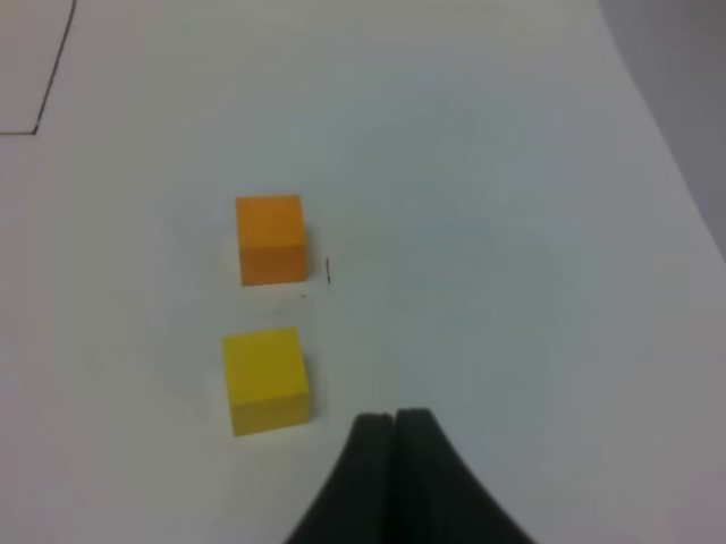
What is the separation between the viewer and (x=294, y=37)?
2.039 feet

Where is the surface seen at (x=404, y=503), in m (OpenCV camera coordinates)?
(0.006, 0.033, 0.100)

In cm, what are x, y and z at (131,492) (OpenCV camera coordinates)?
(-12.0, 11.2, 35.7)

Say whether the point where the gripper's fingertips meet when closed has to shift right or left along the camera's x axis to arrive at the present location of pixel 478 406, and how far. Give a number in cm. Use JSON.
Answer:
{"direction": "right", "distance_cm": 6.4}

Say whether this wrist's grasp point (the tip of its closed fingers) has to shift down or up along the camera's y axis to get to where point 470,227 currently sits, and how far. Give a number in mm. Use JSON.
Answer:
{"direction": "up", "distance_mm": 63}

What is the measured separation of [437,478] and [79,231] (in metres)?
0.418

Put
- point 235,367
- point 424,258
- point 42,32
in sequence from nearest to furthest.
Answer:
point 235,367, point 424,258, point 42,32

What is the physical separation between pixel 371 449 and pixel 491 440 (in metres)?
0.314

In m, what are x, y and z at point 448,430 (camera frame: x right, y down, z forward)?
(0.048, 0.091, 0.399)

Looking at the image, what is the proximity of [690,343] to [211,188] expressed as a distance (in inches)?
13.52

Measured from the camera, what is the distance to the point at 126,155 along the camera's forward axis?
0.505m

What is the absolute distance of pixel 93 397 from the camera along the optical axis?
1.268 feet

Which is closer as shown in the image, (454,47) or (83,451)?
(83,451)

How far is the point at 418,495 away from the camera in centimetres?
8.9

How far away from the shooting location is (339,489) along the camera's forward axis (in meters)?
0.090

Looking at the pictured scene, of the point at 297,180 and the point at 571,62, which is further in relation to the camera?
the point at 571,62

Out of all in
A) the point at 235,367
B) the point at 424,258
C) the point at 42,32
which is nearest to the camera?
the point at 235,367

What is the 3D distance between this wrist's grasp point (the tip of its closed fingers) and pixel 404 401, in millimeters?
292

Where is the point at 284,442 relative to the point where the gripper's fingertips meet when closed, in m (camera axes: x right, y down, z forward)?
(-0.047, 0.064, 0.262)

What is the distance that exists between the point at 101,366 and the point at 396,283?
0.189 metres

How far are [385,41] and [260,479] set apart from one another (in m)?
0.424

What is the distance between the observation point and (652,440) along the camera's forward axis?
412mm

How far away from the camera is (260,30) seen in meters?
0.623

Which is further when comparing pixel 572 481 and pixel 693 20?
pixel 693 20

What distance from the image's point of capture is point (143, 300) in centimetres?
42.9

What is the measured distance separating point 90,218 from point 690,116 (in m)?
0.479

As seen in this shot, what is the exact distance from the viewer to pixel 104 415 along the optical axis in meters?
0.381
